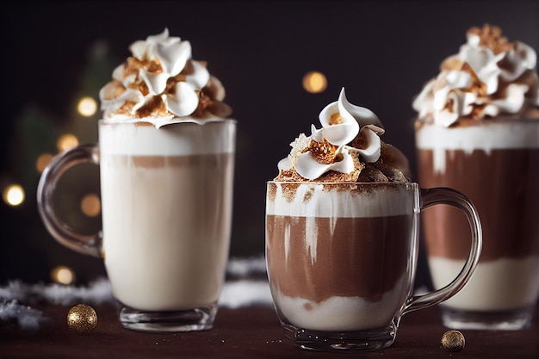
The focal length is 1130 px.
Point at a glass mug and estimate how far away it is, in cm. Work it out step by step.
Position in the image: (352, 258)
Opposite edges: (271, 289), (476, 213)
Apparent span = √((476 − 271)² + (289 − 213)²) = 219 px
True span ≈ 11.9 cm
Depth = focal length × true span ÷ apparent span = 1130 × 11.9 ÷ 219 = 61.4 cm
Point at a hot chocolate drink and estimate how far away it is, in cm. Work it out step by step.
Position in the image: (159, 188)
Opposite edges: (159, 34), (159, 331)
Apparent span = 331 − 34 = 297 px
True span ≈ 18.2 cm
Depth = focal length × true span ÷ apparent span = 1130 × 18.2 ÷ 297 = 69.2 cm
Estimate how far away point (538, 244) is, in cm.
71.7
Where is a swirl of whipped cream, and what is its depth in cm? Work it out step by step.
Position in the image: (163, 85)
Opposite edges: (101, 89), (221, 85)
Apparent span = √((221 − 101)² + (89 − 85)²) = 120 px
True span ≈ 7.5 cm
Depth = focal length × true span ÷ apparent span = 1130 × 7.5 ÷ 120 = 70.6 cm
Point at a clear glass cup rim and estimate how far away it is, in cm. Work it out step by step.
Position in the image: (350, 183)
Opposite edges: (266, 182), (418, 183)
Apparent span = √((418 − 266)² + (183 − 182)²) = 152 px
True span ≈ 8.2 cm
Depth = focal length × true span ÷ apparent span = 1130 × 8.2 ÷ 152 = 61.0 cm
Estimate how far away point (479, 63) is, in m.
0.73
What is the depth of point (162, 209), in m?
0.68
